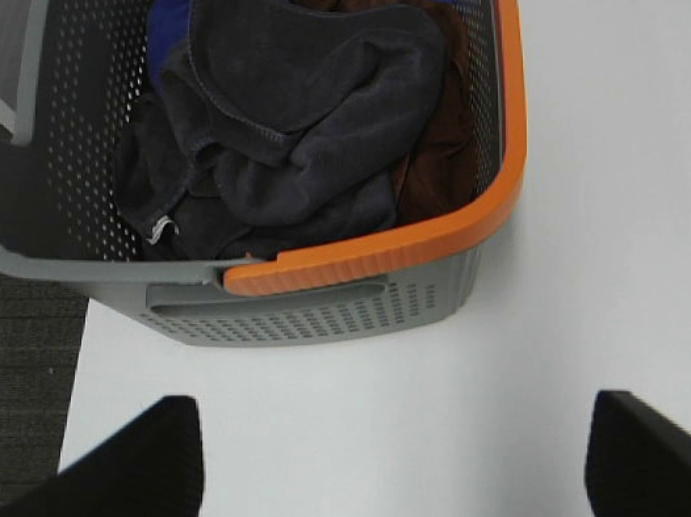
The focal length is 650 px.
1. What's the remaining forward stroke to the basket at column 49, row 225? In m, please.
0.242
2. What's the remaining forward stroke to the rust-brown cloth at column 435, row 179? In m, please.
0.311
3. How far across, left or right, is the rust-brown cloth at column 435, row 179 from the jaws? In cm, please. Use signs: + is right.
+3.2
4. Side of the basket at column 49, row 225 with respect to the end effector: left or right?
left
